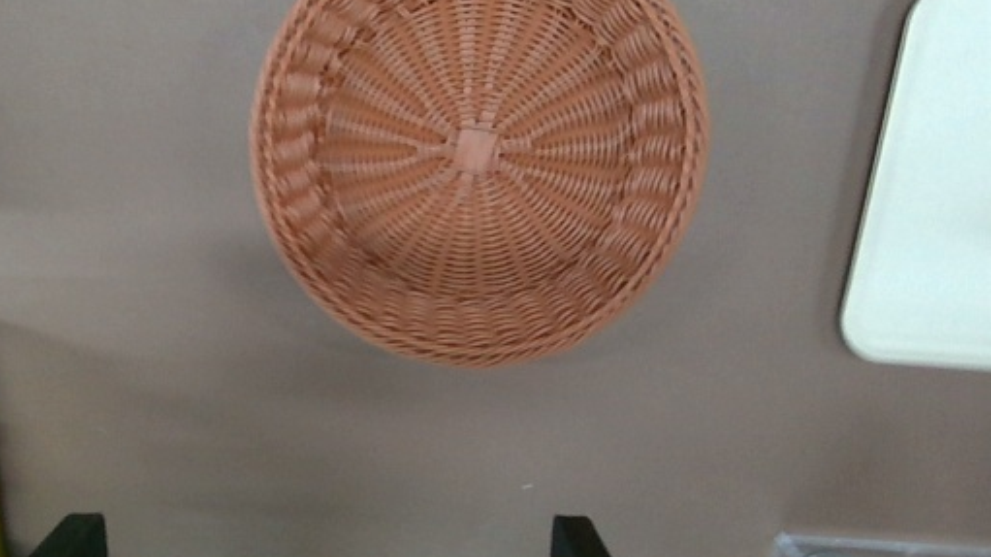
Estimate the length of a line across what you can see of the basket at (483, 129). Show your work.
Real size ≈ 29.0 cm
Edges: (253, 135), (706, 135)
Size in pixels = 706 - 253 = 453 px
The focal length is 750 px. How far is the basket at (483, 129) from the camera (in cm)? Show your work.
Distance = focal length · real size / size in pixels = 750 · 29.0 / 453 = 48.0 cm
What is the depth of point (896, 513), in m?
0.59
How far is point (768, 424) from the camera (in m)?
0.57
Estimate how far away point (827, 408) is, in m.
0.57
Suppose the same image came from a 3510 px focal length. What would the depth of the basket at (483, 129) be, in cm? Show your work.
Distance = focal length · real size / size in pixels = 3510 · 29.0 / 453 = 224.7 cm
